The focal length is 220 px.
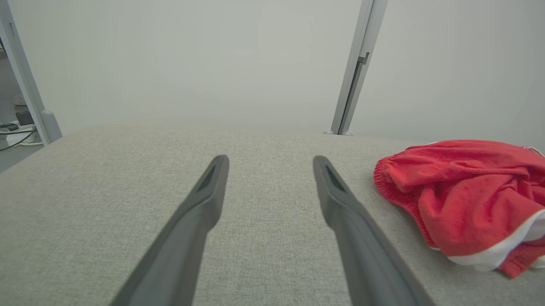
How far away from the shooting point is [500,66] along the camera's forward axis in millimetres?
636

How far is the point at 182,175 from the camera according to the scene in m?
0.290

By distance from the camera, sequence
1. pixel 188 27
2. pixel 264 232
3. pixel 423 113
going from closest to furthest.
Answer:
1. pixel 264 232
2. pixel 188 27
3. pixel 423 113

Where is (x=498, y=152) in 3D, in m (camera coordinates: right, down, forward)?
(0.213, -0.001, 0.195)

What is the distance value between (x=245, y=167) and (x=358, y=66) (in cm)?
53.8

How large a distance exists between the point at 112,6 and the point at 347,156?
2.297ft

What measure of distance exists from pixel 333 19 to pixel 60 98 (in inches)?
34.45

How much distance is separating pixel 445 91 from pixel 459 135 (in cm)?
18.0

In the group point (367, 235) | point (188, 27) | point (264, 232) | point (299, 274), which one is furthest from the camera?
point (188, 27)

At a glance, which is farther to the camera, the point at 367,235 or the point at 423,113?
the point at 423,113

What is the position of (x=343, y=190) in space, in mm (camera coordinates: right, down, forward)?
(26, 14, 81)

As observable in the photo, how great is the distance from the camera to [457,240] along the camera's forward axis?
0.173 meters

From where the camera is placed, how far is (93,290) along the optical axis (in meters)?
0.171

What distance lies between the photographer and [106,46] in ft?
2.004

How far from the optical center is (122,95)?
0.687 meters

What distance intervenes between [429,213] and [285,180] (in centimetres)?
16.1

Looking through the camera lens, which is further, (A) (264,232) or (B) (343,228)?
(A) (264,232)

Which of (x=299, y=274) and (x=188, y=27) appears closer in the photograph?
(x=299, y=274)

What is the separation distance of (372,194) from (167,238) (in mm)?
272

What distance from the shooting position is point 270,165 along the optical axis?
12.83 inches

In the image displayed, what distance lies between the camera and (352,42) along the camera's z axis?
611 mm

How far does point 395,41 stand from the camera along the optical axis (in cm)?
60.9

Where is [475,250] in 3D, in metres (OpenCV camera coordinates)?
(0.159, 0.077, 0.164)
